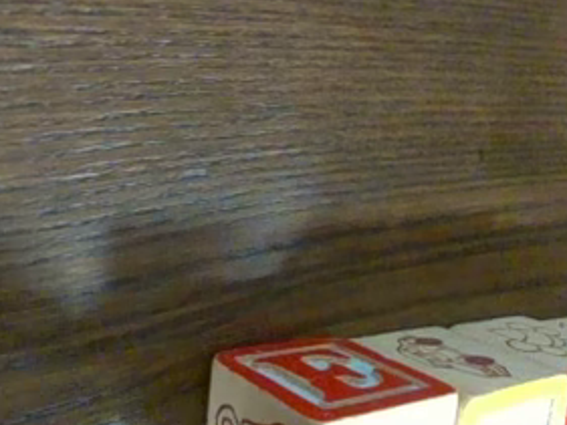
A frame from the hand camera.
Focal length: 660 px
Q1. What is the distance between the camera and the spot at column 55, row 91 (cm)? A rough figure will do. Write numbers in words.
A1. Nine centimetres.

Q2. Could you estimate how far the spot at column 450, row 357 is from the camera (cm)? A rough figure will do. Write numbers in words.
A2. Twelve centimetres.

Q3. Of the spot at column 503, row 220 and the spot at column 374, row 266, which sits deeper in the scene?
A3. The spot at column 503, row 220.

